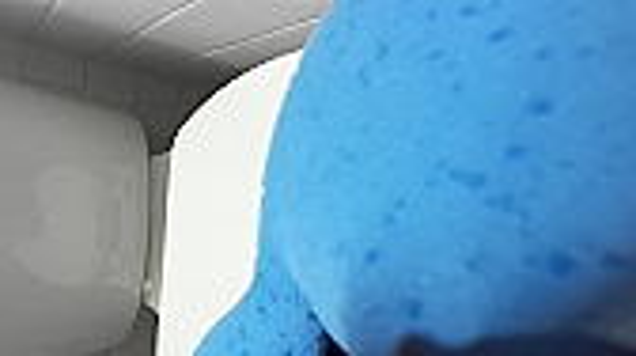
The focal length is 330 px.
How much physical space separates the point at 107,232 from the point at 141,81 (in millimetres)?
290

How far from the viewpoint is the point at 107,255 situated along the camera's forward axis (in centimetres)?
43.4

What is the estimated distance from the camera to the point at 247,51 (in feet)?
1.301

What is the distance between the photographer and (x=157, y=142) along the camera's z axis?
61.8cm

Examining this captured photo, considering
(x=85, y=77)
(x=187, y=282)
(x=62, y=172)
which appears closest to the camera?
(x=187, y=282)

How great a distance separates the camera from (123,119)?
0.476m

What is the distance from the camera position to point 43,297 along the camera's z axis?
15.48 inches

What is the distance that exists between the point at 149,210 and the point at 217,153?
24.8cm

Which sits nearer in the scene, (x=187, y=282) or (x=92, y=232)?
(x=187, y=282)

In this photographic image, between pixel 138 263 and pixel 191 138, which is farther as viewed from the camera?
pixel 138 263

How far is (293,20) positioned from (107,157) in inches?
12.15

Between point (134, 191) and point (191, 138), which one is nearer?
point (191, 138)

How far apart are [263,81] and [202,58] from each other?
251mm

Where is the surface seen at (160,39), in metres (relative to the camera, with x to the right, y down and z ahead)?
(-0.178, -0.170, 0.396)

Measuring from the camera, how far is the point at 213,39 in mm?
374

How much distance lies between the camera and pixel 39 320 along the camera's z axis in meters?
0.396

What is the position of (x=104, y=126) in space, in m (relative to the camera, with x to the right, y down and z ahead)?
(-0.279, -0.074, 0.447)

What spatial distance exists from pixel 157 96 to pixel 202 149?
14.62 inches

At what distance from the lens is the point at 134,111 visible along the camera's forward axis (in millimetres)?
585

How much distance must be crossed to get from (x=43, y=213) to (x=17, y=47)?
27.0 cm

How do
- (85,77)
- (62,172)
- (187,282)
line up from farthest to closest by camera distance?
(85,77) → (62,172) → (187,282)

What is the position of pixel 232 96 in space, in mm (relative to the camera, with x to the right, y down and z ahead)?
(-64, -71, 276)

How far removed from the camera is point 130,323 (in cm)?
48.1
